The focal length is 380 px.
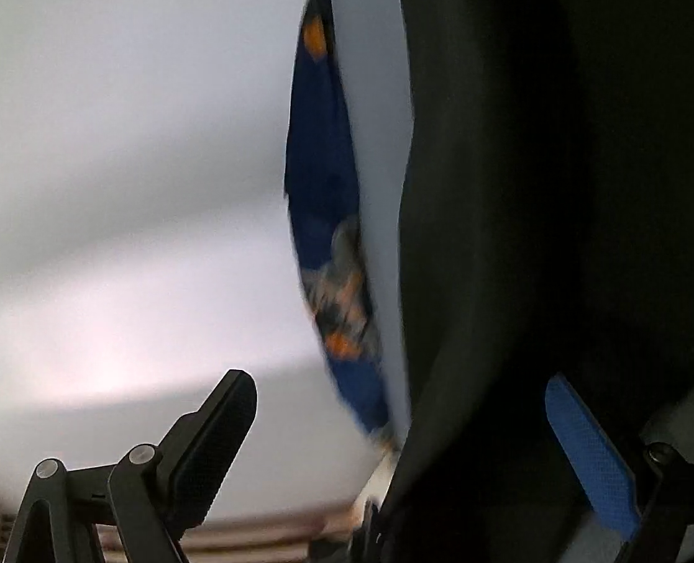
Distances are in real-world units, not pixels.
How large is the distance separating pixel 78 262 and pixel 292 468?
2.829 ft

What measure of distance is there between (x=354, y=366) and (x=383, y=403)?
5.75 inches

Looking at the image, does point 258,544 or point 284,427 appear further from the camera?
point 258,544

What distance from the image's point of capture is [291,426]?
997mm

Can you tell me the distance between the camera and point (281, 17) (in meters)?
0.490

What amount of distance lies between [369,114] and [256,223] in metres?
0.372

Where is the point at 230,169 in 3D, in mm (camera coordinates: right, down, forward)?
(-205, -189, 624)

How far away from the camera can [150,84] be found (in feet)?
1.686

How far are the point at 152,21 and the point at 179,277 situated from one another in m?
0.480

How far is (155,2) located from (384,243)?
54.0 cm

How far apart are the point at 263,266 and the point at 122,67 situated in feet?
1.515

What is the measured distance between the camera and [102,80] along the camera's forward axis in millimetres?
486

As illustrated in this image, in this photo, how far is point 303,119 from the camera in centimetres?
51.9

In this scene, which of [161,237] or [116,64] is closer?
[116,64]

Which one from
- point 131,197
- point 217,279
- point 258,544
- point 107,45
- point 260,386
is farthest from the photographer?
point 258,544

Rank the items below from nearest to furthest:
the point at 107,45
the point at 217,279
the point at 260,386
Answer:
the point at 107,45
the point at 217,279
the point at 260,386

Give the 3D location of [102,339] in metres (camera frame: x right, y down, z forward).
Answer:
(-0.575, 0.138, 0.752)

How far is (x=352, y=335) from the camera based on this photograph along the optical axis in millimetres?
720

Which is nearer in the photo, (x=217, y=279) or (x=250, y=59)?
(x=250, y=59)

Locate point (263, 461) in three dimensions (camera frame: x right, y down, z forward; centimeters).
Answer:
(-27.0, 55.1, 107.1)

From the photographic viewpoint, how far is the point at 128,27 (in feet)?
1.463

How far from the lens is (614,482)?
0.059 meters

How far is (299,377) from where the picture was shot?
90.1cm
